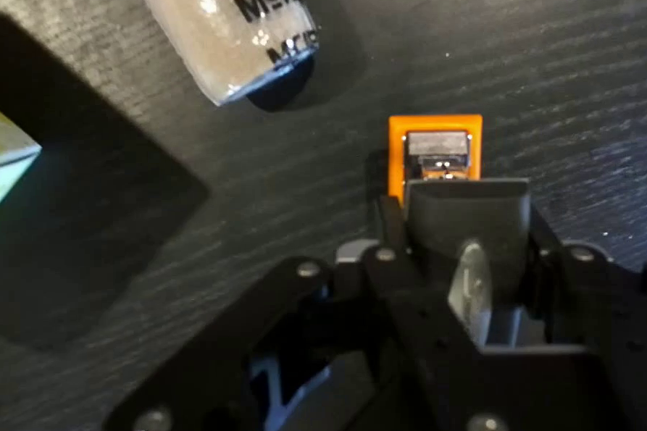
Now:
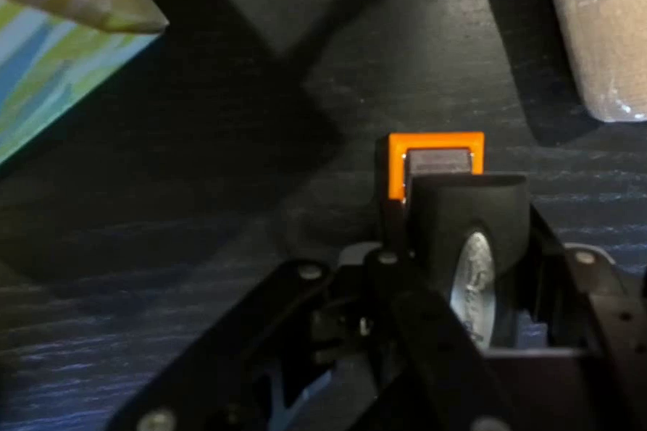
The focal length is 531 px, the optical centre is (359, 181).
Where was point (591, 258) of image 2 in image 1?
on the gripper
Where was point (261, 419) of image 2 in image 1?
on the gripper
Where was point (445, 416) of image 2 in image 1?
on the gripper
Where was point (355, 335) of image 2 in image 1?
on the gripper
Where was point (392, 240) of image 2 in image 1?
on the gripper
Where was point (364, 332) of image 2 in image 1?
on the gripper
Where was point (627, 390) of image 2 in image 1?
on the gripper
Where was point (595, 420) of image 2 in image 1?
on the gripper
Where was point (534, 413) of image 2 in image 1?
on the gripper
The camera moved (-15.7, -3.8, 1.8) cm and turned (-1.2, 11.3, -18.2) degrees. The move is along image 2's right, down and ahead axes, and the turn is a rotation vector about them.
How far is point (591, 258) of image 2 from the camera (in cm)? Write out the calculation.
Same point in image 1: it moves with the camera, so can't triangulate
Depth ≈ 12.6 cm
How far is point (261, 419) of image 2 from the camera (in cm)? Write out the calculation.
Same point in image 1: it moves with the camera, so can't triangulate
Depth ≈ 9.1 cm
